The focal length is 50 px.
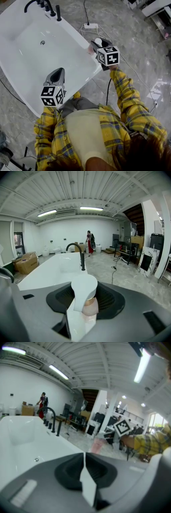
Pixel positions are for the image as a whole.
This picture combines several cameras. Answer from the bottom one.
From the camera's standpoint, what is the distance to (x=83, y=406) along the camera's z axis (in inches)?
129.44

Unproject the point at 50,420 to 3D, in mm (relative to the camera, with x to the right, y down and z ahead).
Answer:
(-2191, -464, 2744)

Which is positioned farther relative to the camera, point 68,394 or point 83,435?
point 68,394

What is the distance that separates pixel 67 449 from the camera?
1.422 ft

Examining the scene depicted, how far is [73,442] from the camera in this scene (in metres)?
1.494

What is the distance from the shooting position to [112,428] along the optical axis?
6.851 feet

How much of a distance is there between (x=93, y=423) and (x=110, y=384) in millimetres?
2282

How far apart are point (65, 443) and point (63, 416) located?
410.3 cm

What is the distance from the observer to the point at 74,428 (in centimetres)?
258.9

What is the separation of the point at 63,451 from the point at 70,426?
2.410m

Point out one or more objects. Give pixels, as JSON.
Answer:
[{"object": "bottle", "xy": [96, 446]}, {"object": "bathtub", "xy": [16, 442]}]

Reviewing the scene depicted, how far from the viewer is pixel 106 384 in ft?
6.983

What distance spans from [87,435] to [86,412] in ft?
4.514

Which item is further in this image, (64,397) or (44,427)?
(64,397)

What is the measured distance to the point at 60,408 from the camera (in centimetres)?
383.3

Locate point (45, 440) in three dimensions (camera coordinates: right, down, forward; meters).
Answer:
(-0.560, 0.189, 0.579)

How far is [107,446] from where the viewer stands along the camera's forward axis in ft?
6.801

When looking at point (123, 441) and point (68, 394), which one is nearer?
point (123, 441)
